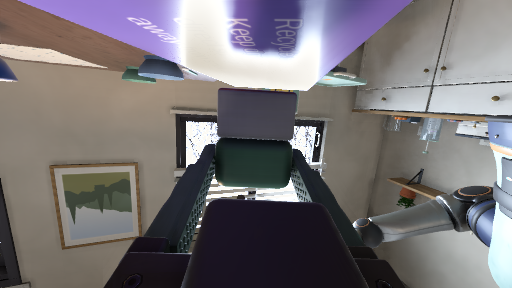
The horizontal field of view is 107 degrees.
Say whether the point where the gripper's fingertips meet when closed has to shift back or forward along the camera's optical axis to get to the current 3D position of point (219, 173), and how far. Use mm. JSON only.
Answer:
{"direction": "back", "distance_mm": 27}

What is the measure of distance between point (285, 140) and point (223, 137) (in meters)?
0.046

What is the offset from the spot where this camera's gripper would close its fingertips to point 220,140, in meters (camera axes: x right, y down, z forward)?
(-0.024, -0.012, -0.028)

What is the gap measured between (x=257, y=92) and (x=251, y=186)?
0.229 feet

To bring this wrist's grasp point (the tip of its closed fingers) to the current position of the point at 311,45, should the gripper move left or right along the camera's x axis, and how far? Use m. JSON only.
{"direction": "right", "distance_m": 0.023}

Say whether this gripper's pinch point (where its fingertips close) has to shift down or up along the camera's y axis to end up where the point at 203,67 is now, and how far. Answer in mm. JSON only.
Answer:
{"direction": "up", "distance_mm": 63}

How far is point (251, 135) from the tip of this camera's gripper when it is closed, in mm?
35

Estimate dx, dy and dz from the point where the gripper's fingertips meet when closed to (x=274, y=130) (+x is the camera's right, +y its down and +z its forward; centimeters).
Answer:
(1.6, -1.9, -3.1)

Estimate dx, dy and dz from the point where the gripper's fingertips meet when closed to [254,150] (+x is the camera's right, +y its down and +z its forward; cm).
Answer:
(0.1, -0.5, -3.0)

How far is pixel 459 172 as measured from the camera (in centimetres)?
147.1

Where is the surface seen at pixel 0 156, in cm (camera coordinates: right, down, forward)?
(-143.8, 7.0, 107.6)

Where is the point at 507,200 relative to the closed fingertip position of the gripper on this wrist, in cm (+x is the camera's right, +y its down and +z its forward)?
(44.3, 8.9, 16.6)

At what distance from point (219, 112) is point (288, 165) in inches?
2.49

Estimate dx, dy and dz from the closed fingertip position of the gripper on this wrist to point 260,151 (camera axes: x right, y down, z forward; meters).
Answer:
(0.006, -0.004, -0.030)

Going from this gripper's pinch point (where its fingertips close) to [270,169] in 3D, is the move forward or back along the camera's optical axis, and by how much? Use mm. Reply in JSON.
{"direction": "back", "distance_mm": 27}

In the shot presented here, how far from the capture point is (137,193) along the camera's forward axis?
4.387 feet

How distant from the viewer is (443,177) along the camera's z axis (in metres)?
1.563

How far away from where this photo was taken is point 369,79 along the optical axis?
1.604 metres

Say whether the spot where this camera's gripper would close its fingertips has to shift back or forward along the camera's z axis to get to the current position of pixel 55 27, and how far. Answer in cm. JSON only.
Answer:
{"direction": "forward", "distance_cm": 16.7}

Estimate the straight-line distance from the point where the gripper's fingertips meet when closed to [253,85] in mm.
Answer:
104
